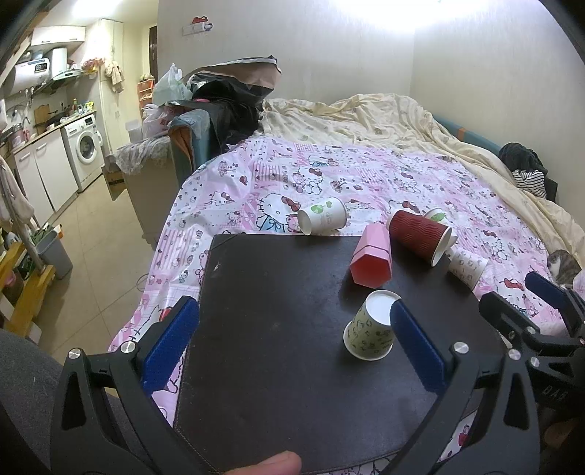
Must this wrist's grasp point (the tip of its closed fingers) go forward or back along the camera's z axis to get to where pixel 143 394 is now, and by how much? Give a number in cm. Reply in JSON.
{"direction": "back", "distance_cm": 8.8}

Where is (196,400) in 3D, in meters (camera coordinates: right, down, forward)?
(-0.109, 0.186, 0.183)

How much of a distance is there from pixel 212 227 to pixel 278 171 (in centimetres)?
29.1

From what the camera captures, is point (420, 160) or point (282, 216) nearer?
point (282, 216)

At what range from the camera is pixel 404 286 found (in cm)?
35.0

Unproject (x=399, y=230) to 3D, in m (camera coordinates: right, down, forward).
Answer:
(0.214, -0.009, 0.422)

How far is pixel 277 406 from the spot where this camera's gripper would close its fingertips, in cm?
16.8

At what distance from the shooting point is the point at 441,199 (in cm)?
60.2

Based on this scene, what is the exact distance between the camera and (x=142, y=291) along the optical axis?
87.7 centimetres

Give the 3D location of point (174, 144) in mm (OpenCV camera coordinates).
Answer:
(-315, -239, 505)

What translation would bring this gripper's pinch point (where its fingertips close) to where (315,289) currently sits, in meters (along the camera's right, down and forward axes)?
(0.033, 0.051, 0.208)

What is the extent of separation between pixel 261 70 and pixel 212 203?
967 mm

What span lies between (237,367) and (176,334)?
19.1 cm

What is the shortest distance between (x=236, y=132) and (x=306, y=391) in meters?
1.180

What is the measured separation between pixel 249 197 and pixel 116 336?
423 millimetres

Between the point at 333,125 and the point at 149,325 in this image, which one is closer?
the point at 149,325

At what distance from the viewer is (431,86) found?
1.227m

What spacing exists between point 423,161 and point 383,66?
114.9 cm

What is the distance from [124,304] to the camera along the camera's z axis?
2.678 ft

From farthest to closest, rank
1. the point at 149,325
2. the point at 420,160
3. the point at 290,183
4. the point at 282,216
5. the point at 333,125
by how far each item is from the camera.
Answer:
the point at 333,125 → the point at 420,160 → the point at 290,183 → the point at 282,216 → the point at 149,325

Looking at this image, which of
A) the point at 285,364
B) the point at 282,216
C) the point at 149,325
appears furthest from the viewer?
the point at 282,216

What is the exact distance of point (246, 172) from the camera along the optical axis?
60.7cm

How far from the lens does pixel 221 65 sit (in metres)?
1.011

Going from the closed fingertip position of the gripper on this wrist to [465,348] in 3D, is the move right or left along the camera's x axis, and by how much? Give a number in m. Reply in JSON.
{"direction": "right", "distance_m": 0.065}

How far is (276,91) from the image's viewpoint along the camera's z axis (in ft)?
4.781

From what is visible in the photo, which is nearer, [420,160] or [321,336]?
[321,336]

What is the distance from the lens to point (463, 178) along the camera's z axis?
76.8 cm
